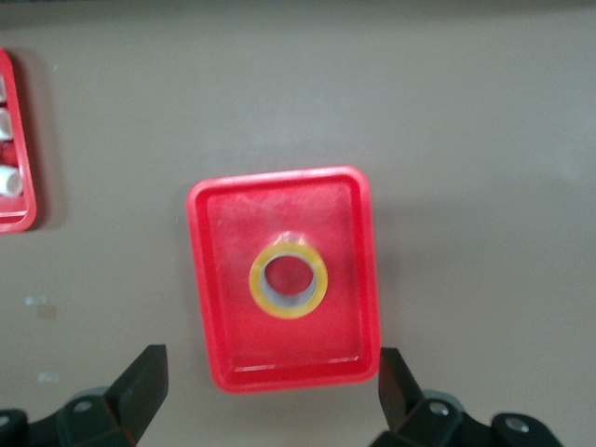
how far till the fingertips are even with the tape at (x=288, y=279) Projected onto the approach axis, the distance from the fingertips to the tape at (x=288, y=279) comes to 39.7 cm.
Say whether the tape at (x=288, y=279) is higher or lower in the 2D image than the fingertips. In the 2D image, the tape at (x=288, y=279) appears higher than the fingertips.
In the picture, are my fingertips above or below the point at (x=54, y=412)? The fingertips appear above the point at (x=54, y=412) in the picture.
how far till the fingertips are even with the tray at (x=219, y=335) Projected onto the approach axis, the distance from the fingertips to the tray at (x=219, y=335) comes to 38.2 cm.
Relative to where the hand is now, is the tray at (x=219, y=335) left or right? The tray at (x=219, y=335) lies to the gripper's left.
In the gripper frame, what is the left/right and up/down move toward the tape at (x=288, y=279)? The in-plane displacement from the gripper axis to the tape at (x=288, y=279) amounts to 0.4 cm left and 7.3 cm down.
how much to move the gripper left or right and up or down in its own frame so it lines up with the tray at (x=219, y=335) The sideways and vertical offset from the gripper's axis to the tray at (x=219, y=335) is 11.2 cm left and 15.8 cm down.
